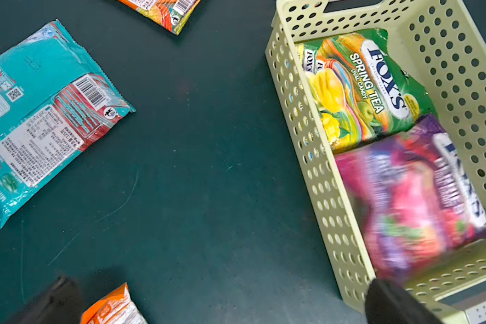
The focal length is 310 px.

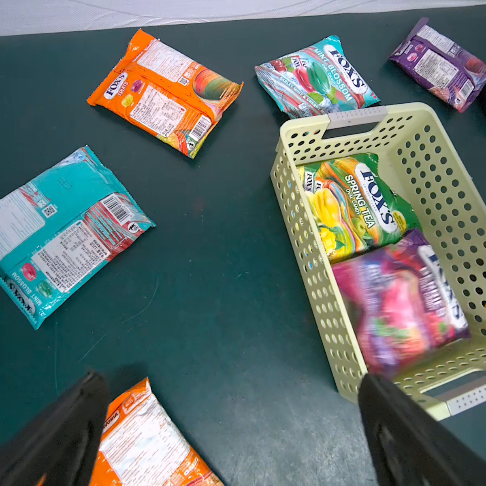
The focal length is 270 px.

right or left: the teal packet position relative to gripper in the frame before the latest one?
left
